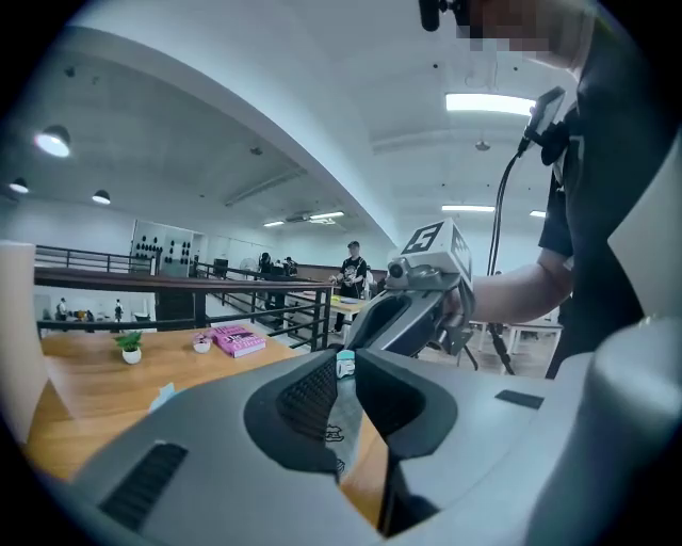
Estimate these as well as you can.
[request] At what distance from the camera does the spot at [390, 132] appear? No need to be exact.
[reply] approx. 2.1m
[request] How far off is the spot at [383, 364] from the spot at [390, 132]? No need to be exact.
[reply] approx. 3.2m
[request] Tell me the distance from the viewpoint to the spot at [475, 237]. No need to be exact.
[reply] approx. 3.5m
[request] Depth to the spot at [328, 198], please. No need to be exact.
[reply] approx. 4.2m
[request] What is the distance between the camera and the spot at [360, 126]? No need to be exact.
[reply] approx. 2.0m
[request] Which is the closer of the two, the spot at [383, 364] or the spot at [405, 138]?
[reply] the spot at [383, 364]
